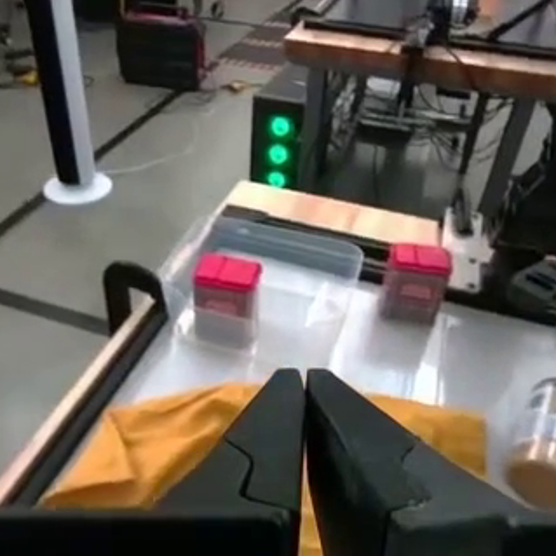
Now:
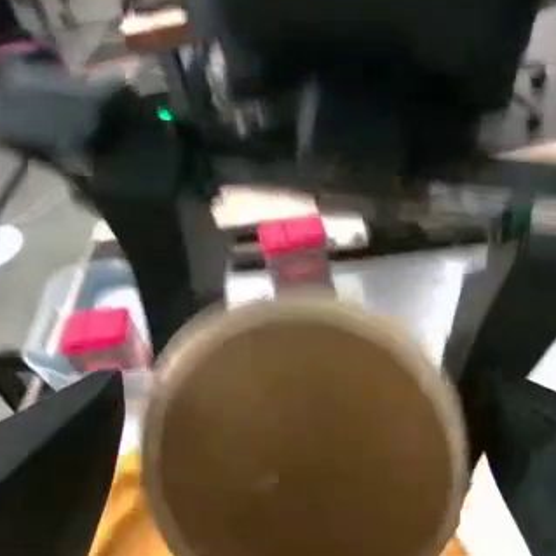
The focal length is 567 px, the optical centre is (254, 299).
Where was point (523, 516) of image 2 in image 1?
on the gripper
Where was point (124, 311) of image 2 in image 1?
[258, 265]
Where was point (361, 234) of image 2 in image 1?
[474, 283]
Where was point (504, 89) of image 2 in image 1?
moved
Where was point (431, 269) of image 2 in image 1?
[529, 337]
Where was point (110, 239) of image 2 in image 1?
[241, 208]
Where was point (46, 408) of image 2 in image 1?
on the gripper
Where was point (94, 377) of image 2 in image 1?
on the gripper
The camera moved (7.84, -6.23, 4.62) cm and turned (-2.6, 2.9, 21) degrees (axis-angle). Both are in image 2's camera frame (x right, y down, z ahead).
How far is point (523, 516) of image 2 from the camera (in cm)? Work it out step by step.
In image 1: it moves with the camera, so can't triangulate
Depth by eye ≈ 9.0 cm
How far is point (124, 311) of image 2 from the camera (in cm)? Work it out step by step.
In image 1: (258, 265)
Lens distortion: small
Corrected for the turn = (258, 265) rotated by (2.6, -2.9, -21) degrees = (213, 246)
Parallax in x = 213 − 124 = 89 px
Pixels from centre = 213 − 254 = -41 px
Depth = (focal length × move right − pixels from centre × move ahead) / parallax = (567 × 7.84 − (-41) × 4.62) / 89 = (4445.28 − (-189.42)) / 89 = 4634.7 / 89 = 52.1 cm
